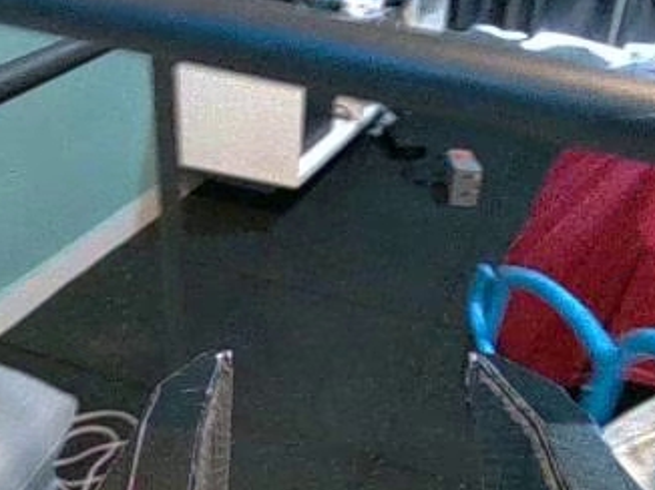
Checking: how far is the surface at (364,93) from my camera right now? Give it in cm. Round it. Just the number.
18
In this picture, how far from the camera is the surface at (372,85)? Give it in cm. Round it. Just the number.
17
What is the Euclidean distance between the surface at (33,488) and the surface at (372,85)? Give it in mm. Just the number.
827
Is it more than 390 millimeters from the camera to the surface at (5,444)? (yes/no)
yes
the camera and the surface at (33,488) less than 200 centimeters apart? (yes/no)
yes
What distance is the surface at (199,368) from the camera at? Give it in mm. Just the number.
100
